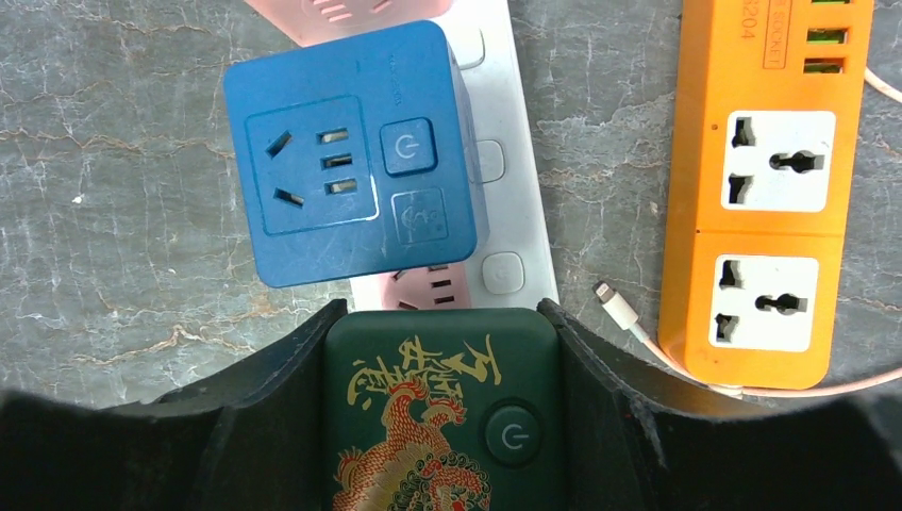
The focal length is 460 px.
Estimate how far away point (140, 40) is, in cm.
21.1
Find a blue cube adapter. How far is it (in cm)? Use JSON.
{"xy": [346, 150], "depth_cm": 11.4}
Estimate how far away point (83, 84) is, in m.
0.216
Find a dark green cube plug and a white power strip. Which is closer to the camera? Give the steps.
Dark green cube plug: pixel (440, 414), depth ~ 10.4 cm
White power strip: pixel (499, 159), depth ~ 16.8 cm
Compare the depths: 10.4 < 16.8
Closer: dark green cube plug
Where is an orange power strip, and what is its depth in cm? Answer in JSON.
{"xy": [775, 180], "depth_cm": 15.7}
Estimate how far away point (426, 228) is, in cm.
11.3
